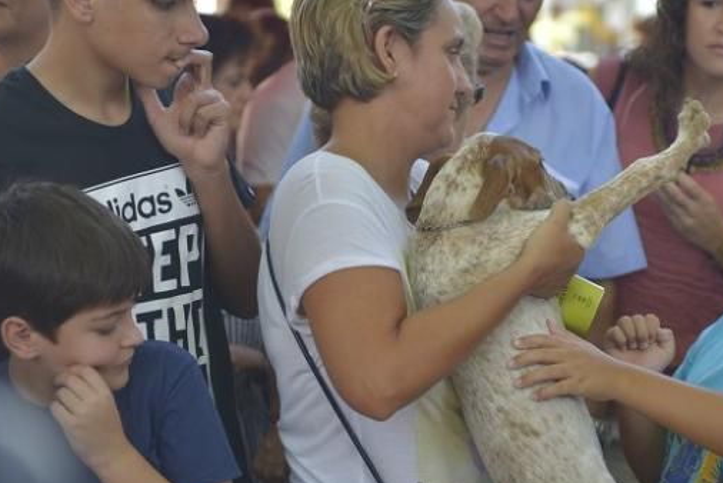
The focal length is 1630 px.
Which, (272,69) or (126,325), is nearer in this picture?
(126,325)

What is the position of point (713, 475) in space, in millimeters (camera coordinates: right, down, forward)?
(583, 386, 2674)

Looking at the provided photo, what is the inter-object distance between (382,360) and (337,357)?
0.07 m

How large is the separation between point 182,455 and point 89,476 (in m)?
0.13

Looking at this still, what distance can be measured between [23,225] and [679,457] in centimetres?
119

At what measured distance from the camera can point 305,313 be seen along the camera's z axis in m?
2.33

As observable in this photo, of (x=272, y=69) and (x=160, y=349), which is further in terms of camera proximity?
(x=272, y=69)

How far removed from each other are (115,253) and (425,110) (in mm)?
508

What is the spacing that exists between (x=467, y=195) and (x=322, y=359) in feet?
1.02

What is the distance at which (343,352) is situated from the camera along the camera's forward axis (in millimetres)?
2229

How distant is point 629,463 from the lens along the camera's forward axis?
2.87 meters

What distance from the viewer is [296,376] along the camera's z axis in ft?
8.07

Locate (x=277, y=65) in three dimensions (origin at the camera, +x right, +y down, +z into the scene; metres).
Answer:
(-0.32, -0.67, 6.29)

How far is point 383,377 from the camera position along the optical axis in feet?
7.24

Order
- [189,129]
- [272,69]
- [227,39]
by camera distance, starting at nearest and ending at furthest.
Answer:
[189,129], [227,39], [272,69]

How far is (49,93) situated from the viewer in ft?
8.32

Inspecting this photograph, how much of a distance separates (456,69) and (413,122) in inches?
4.3

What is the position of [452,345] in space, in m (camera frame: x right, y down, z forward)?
(0.12, 0.14, 2.20)

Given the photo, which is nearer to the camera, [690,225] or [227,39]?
[690,225]

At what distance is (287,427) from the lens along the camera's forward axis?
2.51 metres

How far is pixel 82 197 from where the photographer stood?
2297 millimetres

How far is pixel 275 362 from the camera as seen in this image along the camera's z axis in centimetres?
249

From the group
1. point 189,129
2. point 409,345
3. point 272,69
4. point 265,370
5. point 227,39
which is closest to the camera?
point 409,345
